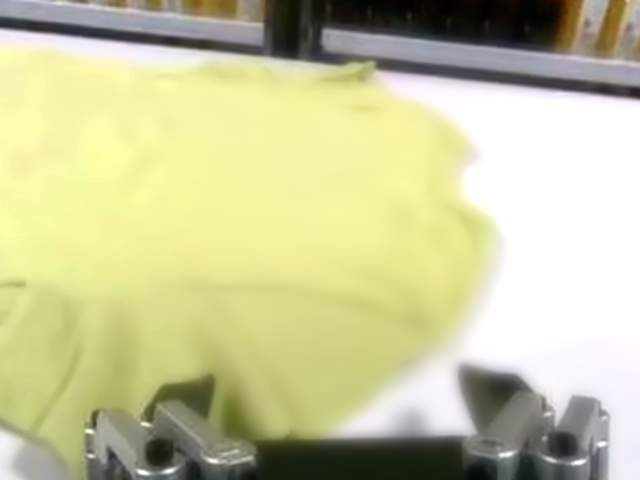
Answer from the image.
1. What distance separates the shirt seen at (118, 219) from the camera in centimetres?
36.2 cm.
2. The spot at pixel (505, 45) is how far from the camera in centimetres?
112.8 cm.
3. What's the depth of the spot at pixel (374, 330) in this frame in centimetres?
29.2 cm.
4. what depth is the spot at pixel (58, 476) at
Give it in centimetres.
20.9 cm.
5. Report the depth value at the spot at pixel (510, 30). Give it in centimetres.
113.2 cm.
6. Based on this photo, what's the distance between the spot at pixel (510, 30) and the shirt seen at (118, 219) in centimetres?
97.7 cm.
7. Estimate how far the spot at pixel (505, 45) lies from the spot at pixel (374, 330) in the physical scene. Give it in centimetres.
97.8 cm.
